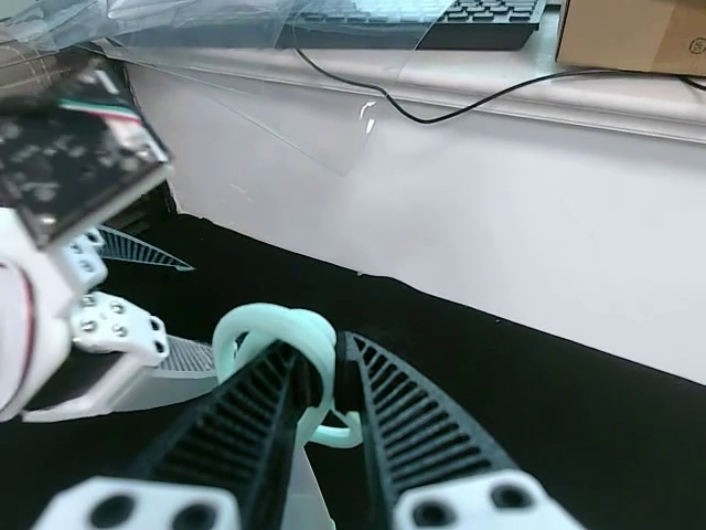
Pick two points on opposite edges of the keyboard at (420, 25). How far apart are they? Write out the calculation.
Real size ≈ 20.1 cm
Edges: (297, 25), (538, 25)
Apparent size = 538 - 297 = 241 px
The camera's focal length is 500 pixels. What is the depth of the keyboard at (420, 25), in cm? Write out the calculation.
Depth = focal length · real size / apparent size = 500 · 20.1 / 241 = 41.7 cm
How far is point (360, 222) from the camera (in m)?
0.583
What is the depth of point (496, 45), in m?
0.384
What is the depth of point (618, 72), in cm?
33.1
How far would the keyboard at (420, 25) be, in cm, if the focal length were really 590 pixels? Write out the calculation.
Depth = focal length · real size / apparent size = 590 · 20.1 / 241 = 49.2 cm
